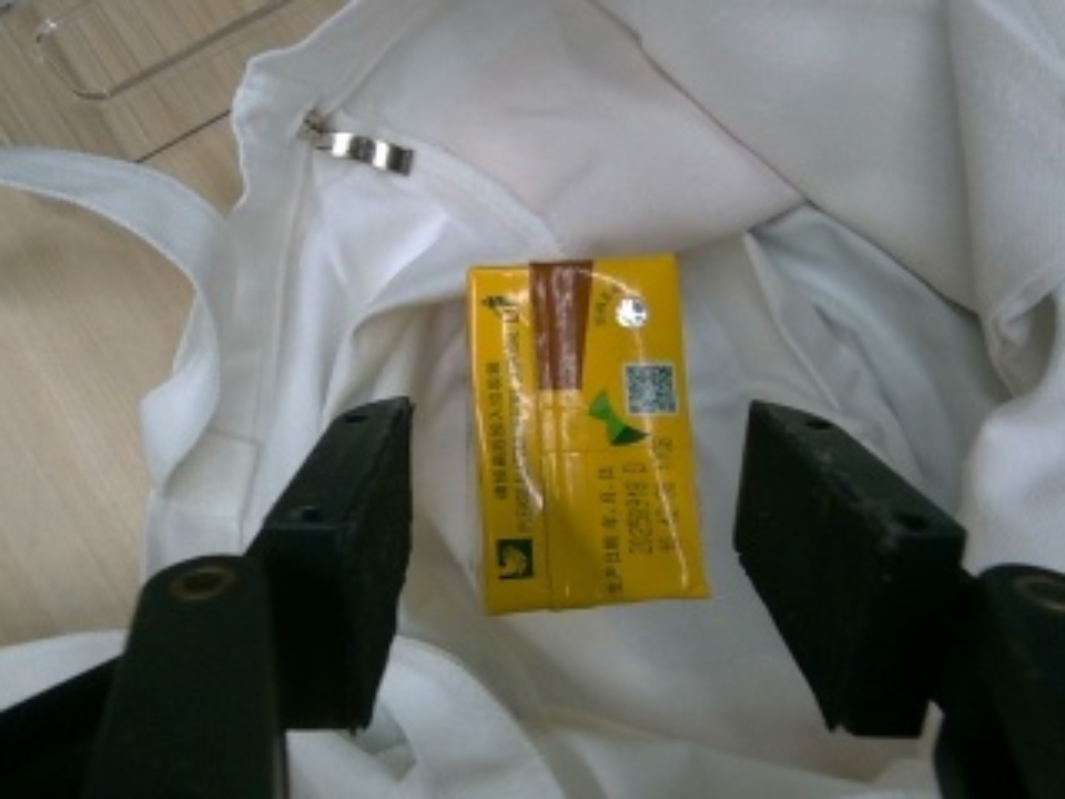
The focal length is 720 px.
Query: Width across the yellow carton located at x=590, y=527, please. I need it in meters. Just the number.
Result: 0.037
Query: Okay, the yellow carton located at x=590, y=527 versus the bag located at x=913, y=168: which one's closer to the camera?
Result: yellow carton
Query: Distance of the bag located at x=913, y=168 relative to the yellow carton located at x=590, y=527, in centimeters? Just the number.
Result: 13.8
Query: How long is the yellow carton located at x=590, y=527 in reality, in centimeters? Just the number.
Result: 6.0
